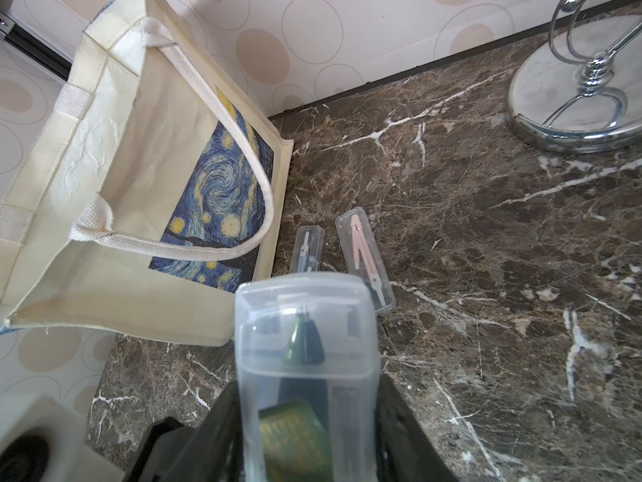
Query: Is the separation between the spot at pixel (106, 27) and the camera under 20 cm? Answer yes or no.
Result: no
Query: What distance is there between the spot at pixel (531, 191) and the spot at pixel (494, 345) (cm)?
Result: About 15.7 cm apart.
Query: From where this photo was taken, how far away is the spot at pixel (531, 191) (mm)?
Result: The spot at pixel (531, 191) sits about 301 mm away.
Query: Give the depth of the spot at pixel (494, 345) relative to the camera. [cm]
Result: It's 27.4 cm away.
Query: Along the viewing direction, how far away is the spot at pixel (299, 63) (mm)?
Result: Somewhere near 498 mm.
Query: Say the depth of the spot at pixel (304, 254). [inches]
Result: Looks like 16.2 in.
